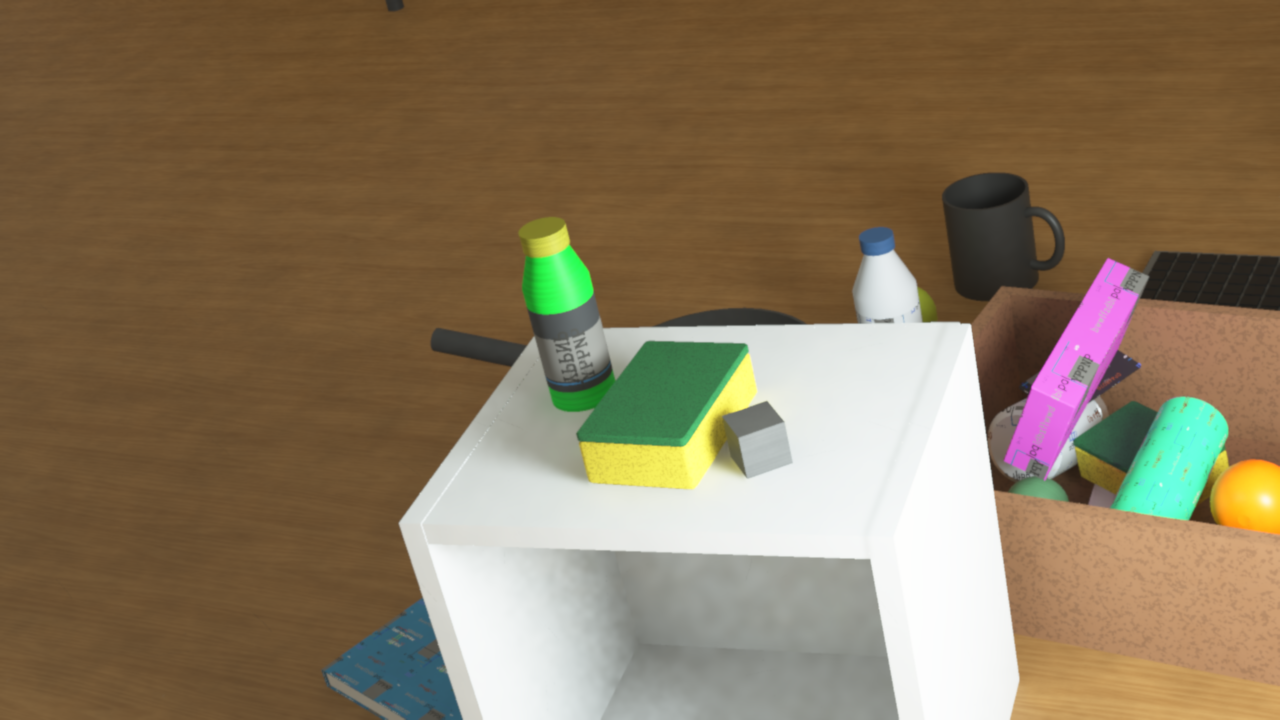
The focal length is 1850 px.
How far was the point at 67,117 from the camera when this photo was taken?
2.954 meters

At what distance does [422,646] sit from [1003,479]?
0.500 m

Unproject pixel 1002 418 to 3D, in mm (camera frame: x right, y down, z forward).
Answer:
(291, 47, 1481)

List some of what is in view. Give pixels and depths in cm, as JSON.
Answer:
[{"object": "block", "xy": [757, 439], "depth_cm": 107.6}, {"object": "can", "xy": [1174, 460], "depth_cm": 133.9}]

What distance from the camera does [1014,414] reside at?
1.474 m

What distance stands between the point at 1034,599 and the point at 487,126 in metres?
1.372

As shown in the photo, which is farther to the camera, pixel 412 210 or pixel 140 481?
pixel 412 210

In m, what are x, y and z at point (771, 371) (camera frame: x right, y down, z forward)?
(0.085, 0.007, 1.190)

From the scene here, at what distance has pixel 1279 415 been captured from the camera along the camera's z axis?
58.87 inches

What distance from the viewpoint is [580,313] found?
3.824 feet

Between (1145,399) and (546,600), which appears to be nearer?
(546,600)

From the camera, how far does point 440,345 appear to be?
5.508ft

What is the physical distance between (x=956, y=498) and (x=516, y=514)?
0.899ft

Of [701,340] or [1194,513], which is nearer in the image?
[701,340]

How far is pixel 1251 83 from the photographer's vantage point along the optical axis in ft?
6.998

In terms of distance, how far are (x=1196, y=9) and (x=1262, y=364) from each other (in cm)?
101.5

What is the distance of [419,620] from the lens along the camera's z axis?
1516 mm

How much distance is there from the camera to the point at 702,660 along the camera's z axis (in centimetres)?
139.9
